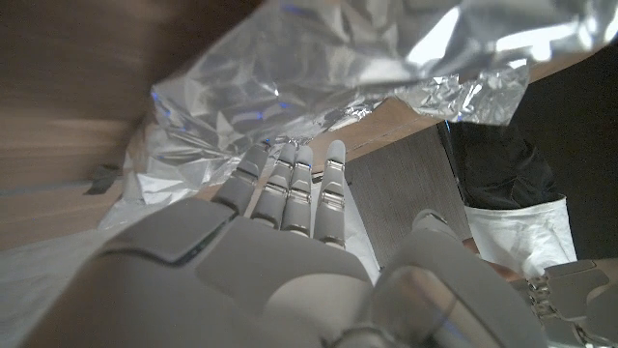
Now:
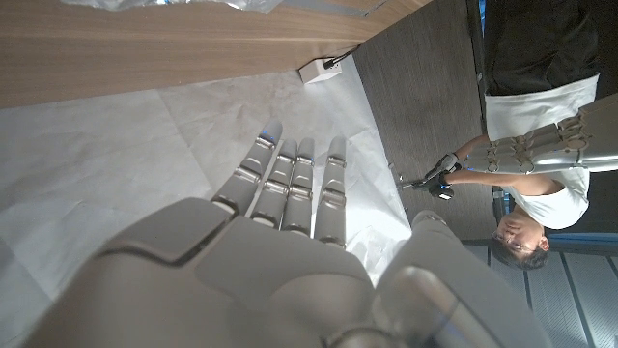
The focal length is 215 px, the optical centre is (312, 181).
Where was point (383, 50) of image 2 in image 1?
[369, 152]
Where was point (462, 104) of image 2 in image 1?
[445, 203]
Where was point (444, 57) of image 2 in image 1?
[423, 161]
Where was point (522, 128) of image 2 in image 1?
[506, 241]
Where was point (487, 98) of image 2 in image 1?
[466, 207]
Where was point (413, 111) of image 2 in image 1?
[401, 206]
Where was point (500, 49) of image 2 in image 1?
[468, 169]
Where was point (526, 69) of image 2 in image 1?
[494, 187]
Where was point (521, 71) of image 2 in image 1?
[490, 188]
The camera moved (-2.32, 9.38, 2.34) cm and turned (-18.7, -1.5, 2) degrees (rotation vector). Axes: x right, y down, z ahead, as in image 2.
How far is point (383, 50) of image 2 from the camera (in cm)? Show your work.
Same point in image 1: (369, 152)
Lens distortion: small, but non-square pixels can throw off triangulation
Estimated depth ≈ 160.7 cm
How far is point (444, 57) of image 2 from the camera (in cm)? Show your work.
Same point in image 1: (423, 161)
Lens distortion: small, but non-square pixels can throw off triangulation
Estimated depth ≈ 146.4 cm
